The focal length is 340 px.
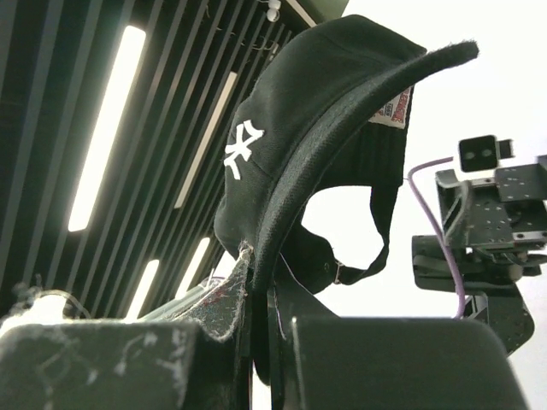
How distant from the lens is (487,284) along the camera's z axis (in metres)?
0.394

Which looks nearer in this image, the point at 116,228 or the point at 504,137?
the point at 504,137

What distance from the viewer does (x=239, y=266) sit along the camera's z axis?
11.8cm

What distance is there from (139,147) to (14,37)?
897mm

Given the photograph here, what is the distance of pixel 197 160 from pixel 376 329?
266.0 centimetres

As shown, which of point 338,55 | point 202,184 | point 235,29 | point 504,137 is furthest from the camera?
point 202,184

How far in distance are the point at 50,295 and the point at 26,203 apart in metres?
0.708

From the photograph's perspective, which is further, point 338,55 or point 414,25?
point 414,25

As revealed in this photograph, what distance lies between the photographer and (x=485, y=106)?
0.657m

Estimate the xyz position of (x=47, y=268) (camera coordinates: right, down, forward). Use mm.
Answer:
(-1346, 363, 1971)

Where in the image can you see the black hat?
(299, 146)

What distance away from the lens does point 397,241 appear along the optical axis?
0.743 meters

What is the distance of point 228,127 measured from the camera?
275.1cm

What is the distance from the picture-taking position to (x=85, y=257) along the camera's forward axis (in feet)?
7.354

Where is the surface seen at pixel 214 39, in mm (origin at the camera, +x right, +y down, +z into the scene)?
(-380, -1078, 2132)

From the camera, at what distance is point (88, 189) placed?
1870 mm

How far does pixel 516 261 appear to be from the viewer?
35.8 cm

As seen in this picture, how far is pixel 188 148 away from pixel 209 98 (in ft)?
1.335
